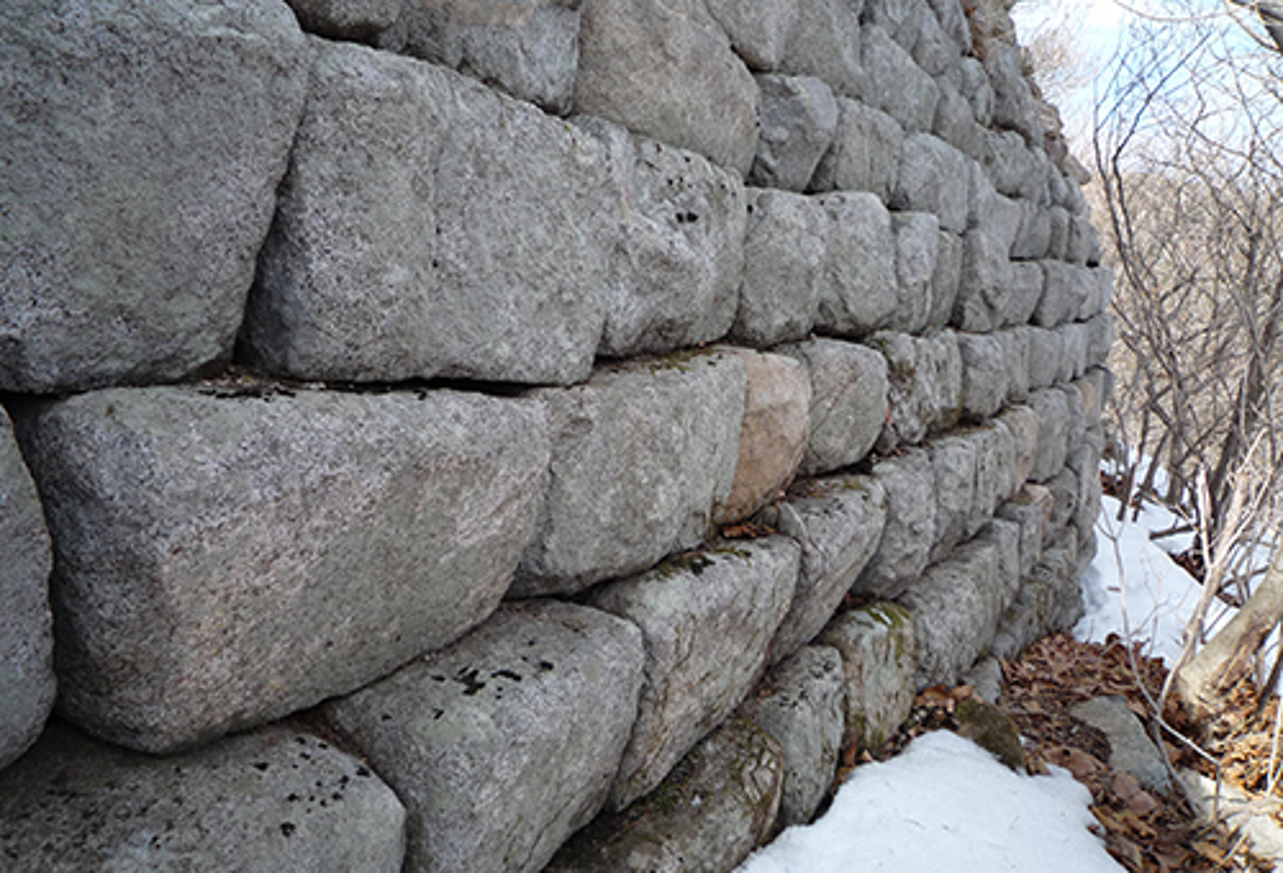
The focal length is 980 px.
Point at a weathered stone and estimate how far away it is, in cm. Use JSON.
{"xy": [270, 543], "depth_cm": 93.2}
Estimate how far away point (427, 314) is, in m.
1.115
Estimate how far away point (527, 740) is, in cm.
114.7
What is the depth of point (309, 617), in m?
1.001
